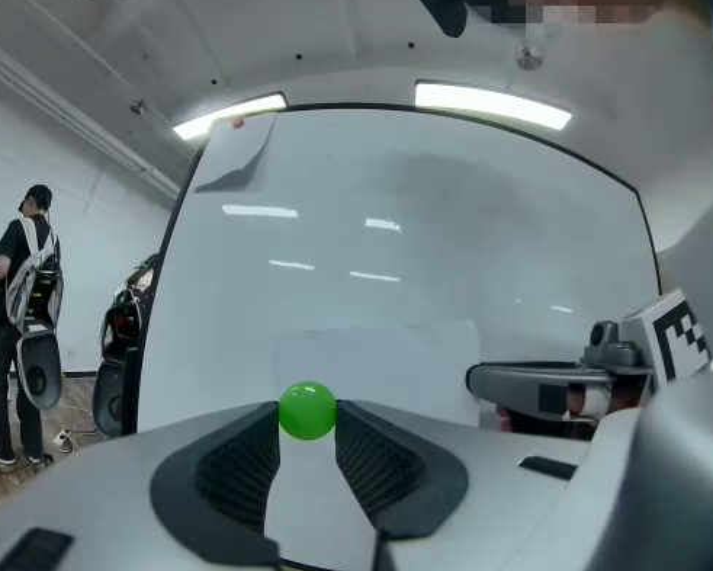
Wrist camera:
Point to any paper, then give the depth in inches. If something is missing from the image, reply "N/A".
(401, 358), 6.9 in
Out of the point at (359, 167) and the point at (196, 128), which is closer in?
the point at (359, 167)
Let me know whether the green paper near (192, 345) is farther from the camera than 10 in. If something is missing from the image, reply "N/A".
N/A
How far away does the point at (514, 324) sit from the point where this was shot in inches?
11.7 in
